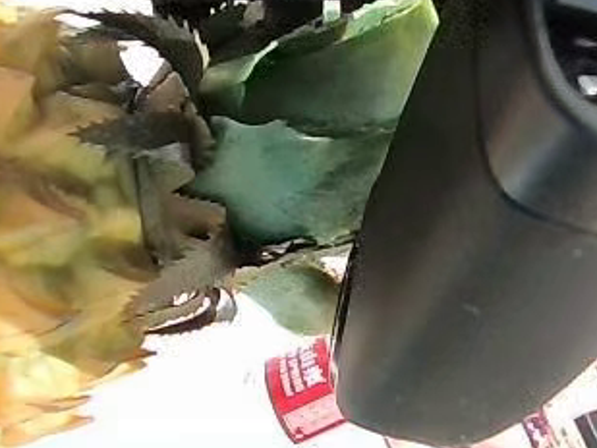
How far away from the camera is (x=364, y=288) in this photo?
8.1 cm

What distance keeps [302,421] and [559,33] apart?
0.401m

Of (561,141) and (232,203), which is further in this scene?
(232,203)

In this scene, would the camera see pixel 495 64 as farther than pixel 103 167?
No

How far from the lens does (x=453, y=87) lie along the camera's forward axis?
0.060m

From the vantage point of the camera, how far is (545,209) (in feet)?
0.181

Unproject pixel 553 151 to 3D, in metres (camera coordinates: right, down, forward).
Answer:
(0.023, -0.006, 0.051)

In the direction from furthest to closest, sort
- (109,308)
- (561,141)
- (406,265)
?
1. (109,308)
2. (406,265)
3. (561,141)

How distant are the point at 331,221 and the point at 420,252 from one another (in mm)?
23

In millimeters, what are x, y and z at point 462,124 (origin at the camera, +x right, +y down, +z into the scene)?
(17, -10, 59)

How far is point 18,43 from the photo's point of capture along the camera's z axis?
3.37 inches

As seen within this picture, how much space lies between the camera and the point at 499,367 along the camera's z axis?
7.2cm

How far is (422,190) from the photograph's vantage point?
0.067 metres

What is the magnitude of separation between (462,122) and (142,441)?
0.293m

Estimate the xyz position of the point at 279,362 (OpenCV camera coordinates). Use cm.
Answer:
(-1.4, 9.6, 42.2)

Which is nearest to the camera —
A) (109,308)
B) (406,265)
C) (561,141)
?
(561,141)

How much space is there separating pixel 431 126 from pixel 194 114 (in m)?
0.041

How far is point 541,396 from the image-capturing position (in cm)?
7.7

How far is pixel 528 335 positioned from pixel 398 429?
32 millimetres

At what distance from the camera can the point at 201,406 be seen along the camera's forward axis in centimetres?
36.7

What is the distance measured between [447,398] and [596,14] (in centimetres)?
5.2

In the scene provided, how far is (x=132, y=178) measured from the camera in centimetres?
9.1
